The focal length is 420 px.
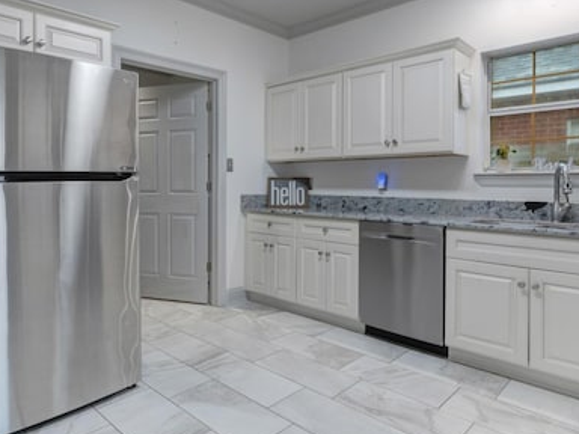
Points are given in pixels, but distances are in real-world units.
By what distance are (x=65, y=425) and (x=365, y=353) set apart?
1764mm

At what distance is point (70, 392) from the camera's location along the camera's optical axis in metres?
2.01

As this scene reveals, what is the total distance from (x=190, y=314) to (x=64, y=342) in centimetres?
162

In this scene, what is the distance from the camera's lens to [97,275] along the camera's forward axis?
81.9 inches

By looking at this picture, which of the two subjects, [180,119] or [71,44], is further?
[180,119]

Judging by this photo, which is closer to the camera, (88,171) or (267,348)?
(88,171)

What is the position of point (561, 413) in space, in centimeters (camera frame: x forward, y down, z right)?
(218, 95, 132)

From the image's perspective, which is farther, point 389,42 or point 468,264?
point 389,42

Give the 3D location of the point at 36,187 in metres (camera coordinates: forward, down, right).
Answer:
(1.84, -0.13, -1.13)

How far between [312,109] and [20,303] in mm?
2722

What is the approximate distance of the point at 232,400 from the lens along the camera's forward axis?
2.20 m

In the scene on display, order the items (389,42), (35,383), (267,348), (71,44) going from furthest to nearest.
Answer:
(389,42) > (267,348) > (71,44) > (35,383)

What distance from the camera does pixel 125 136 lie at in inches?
84.7

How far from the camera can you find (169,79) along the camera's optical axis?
407 centimetres

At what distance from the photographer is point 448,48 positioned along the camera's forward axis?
2.96m

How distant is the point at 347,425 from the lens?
6.58ft

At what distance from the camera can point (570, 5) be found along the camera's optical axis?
9.09ft

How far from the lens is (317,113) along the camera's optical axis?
3712mm

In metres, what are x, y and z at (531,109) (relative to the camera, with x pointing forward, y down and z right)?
(3.04, -0.77, 1.70)

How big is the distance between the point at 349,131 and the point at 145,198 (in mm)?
1991

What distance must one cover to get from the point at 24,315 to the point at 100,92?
43.1 inches

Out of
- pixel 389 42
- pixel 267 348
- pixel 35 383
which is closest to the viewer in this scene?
pixel 35 383

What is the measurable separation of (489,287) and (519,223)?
478 millimetres
